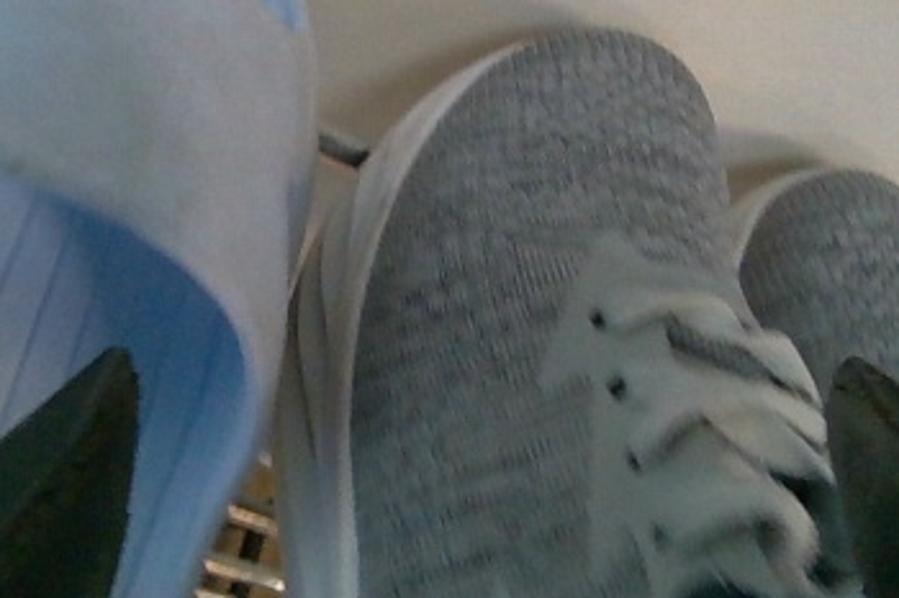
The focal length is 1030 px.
Determine if the end effector, advanced 4 inches along its pointing direction, would still be short of the pale blue slide @ (14,299).
Answer:
No.
gripper to the pale blue slide @ (14,299): go left or go right?
Answer:
Left.
